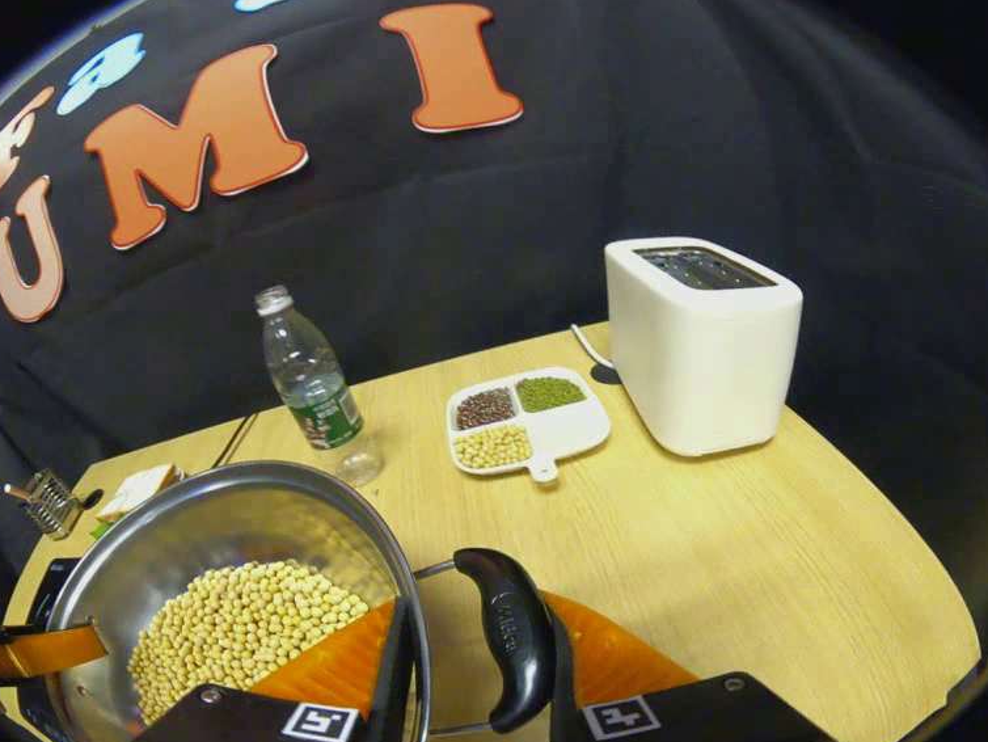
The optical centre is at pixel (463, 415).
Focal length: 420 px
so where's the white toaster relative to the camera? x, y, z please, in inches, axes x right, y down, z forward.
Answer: (6.7, -2.4, 10.1)
